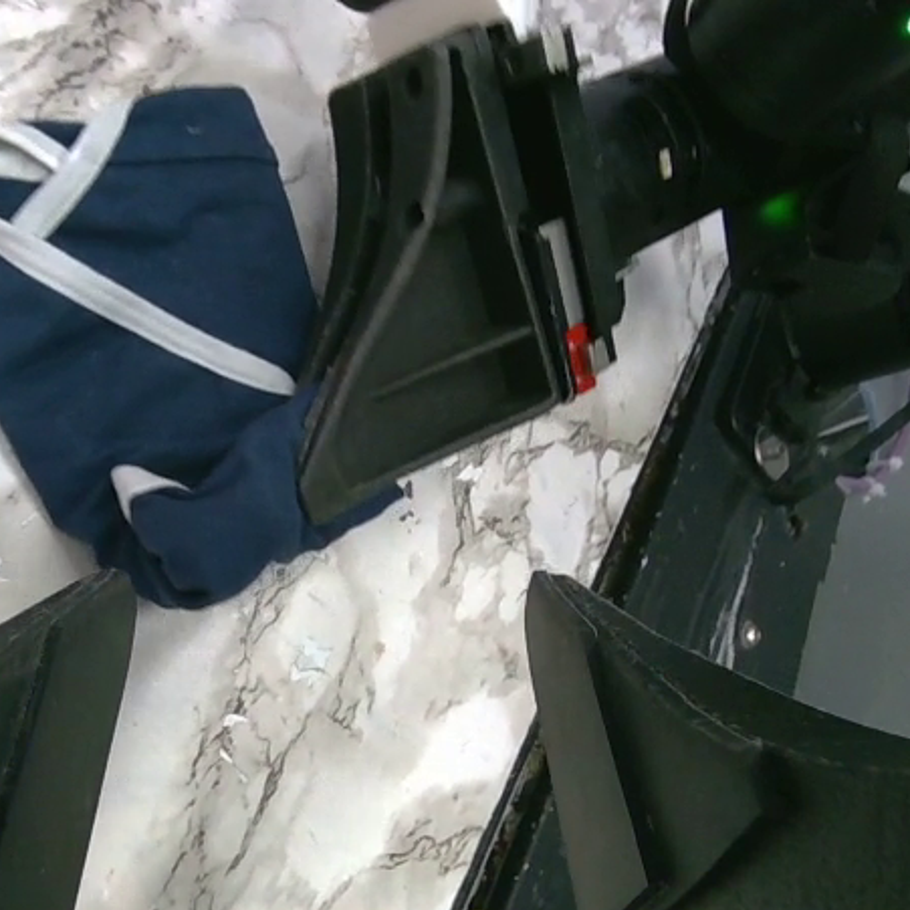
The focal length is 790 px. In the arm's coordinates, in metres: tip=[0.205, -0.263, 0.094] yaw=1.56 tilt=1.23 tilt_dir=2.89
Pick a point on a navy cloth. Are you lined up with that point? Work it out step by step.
Navy cloth: pixel (184, 220)
Going straight down, the gripper lands at: (170, 632)
Gap right in the image ≈ -0.012 m
Gap up in the image ≈ 0.112 m
Image right, in the arm's axes = (cos(yaw), sin(yaw)) = (cos(1.56), sin(1.56)) = (0.011, 1.000)
Image up, in the arm's axes = (-sin(yaw), cos(yaw)) = (-1.000, 0.011)
Move = gap right × image right + gap up × image up = -0.012 × (0.011, 1.000) + 0.112 × (-1.000, 0.011) = (-0.112, -0.011) m
Target = tip + move = (0.205, -0.263) + (-0.112, -0.011) = (0.093, -0.274) m
Length of the move = √((-0.112)² + (-0.011)²) = 0.113 m
Lined up (within 0.02 m)? 0.113 ≥ 0.02, so no
